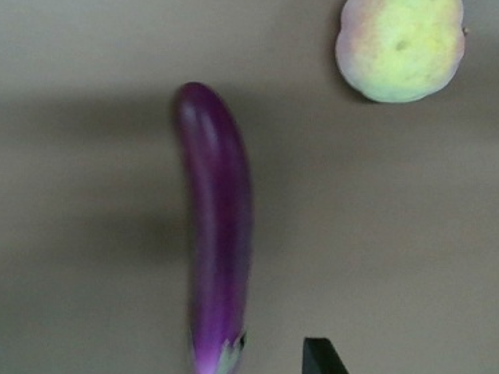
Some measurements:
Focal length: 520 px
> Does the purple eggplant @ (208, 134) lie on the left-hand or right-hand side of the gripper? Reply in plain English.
To bring the tool in line with the purple eggplant, nudge it right.
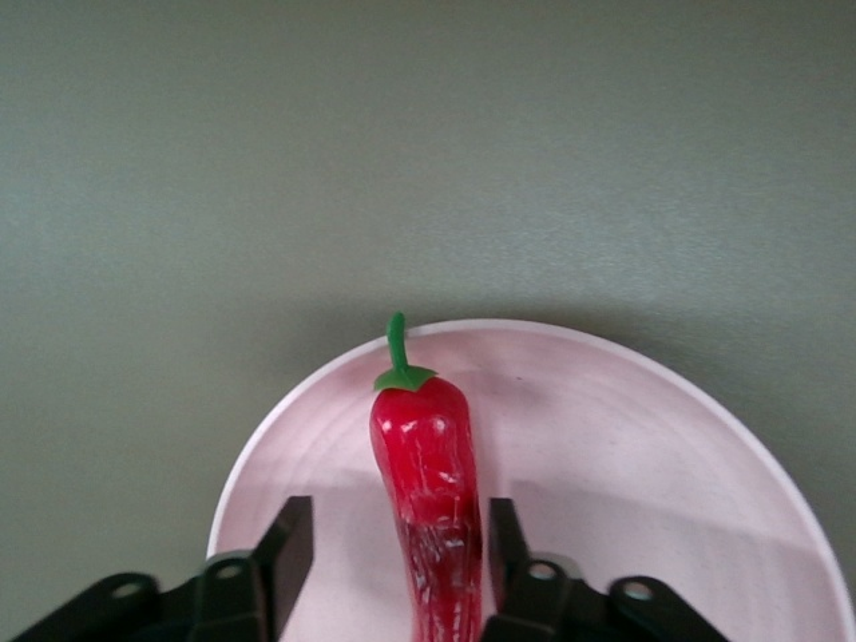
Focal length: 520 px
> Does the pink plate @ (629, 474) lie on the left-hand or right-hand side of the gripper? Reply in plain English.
To bring the tool in line with the pink plate, nudge it right.
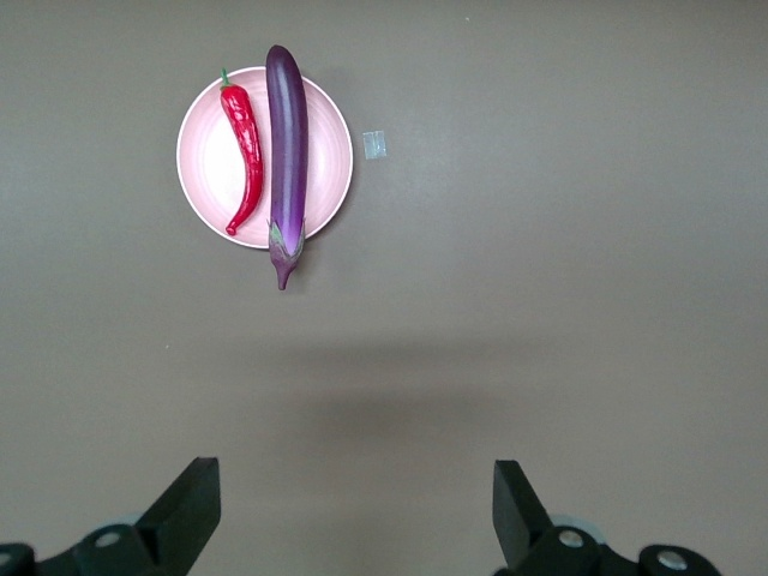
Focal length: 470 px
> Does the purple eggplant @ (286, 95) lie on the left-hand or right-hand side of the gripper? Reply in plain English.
To bring the tool in line with the purple eggplant, nudge it left.
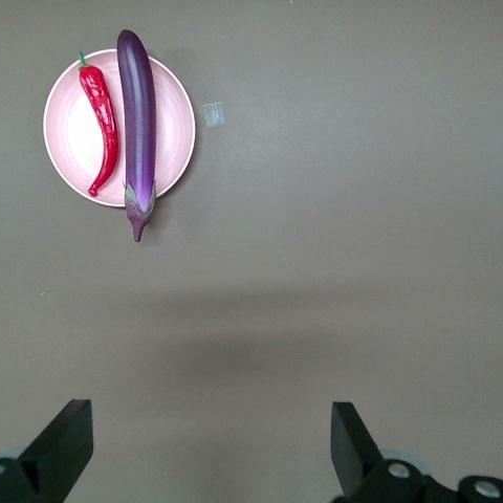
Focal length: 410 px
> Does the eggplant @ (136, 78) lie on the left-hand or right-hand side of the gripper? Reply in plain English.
To bring the tool in line with the eggplant, nudge it left.
